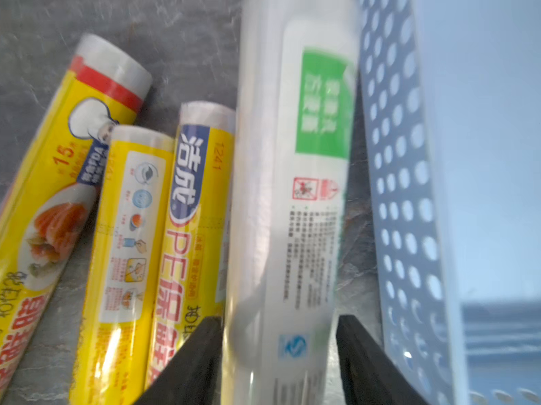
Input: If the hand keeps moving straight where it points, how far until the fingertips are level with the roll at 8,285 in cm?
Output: 3.4 centimeters
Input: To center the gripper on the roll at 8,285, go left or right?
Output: left
